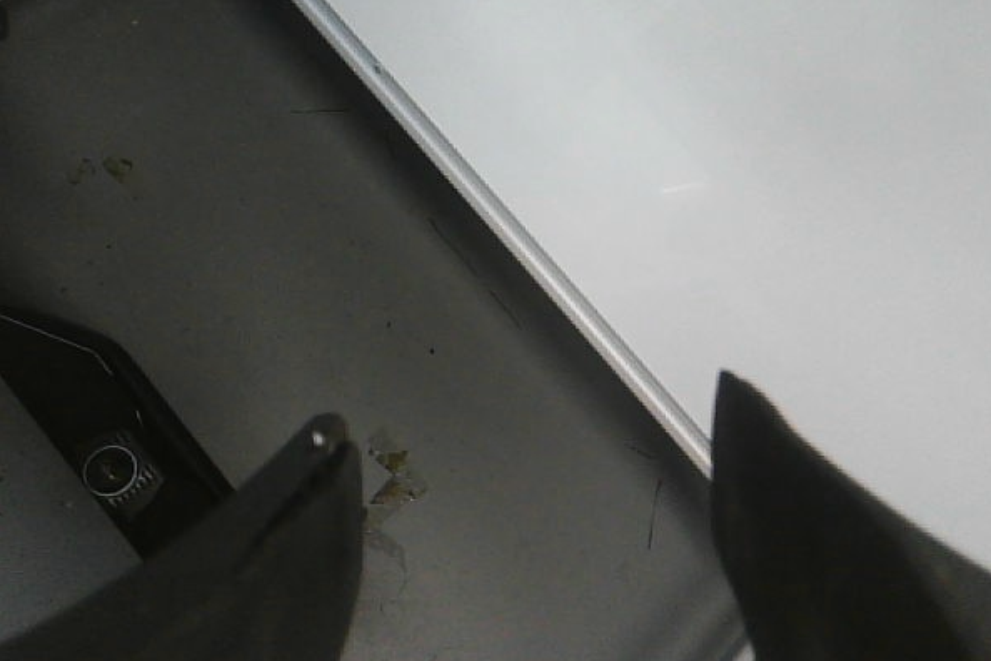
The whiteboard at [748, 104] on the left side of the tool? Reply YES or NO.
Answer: NO.
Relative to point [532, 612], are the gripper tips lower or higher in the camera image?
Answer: Higher.
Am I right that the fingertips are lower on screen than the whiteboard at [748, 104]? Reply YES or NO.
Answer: YES.
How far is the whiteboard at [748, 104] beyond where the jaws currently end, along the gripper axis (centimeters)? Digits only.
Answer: 25.8
